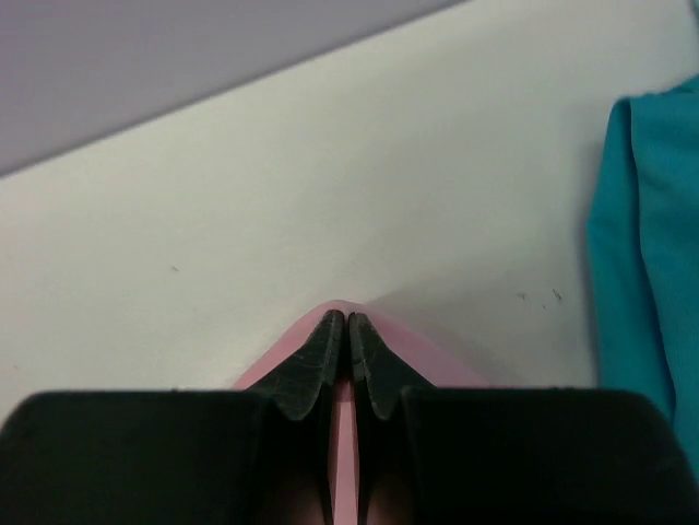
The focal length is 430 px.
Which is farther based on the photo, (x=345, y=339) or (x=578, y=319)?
(x=578, y=319)

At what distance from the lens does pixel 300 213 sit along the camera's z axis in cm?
22.2

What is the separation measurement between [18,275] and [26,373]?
0.173ft

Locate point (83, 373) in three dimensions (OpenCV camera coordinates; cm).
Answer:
(-13.3, 5.7, 21.5)

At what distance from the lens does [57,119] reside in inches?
9.12

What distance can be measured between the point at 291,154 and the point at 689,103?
0.564 ft

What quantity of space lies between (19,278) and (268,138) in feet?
0.504

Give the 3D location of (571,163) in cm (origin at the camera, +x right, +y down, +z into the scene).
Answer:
(11.3, -4.9, 21.5)

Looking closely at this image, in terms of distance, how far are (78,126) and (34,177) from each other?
3.8 centimetres

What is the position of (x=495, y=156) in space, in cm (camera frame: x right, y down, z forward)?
(7.6, -5.3, 21.9)

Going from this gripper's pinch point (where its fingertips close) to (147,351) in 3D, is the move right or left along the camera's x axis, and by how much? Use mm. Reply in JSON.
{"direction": "left", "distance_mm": 97}

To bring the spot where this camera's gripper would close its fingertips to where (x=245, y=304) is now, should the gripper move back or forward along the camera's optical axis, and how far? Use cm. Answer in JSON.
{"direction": "forward", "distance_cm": 6.6}

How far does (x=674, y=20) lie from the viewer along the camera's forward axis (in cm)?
22.5

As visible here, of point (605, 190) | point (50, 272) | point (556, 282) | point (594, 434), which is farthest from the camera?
point (50, 272)

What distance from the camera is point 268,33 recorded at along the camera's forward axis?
0.749 feet

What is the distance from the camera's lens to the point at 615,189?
18.0cm

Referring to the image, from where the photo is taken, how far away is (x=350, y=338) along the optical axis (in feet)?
0.417

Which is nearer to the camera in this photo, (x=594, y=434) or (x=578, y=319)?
(x=594, y=434)

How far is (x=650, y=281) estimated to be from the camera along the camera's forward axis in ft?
0.569

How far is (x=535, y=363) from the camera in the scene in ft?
0.648

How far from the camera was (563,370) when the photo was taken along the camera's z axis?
0.643ft

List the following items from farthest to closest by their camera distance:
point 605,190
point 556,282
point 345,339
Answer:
1. point 556,282
2. point 605,190
3. point 345,339

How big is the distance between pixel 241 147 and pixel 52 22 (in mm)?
95

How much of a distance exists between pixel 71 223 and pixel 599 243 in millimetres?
265

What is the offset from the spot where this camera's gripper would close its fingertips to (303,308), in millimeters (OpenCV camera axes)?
(-19, 5, 63)

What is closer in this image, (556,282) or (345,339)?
(345,339)

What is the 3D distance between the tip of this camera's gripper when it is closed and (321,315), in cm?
6.2
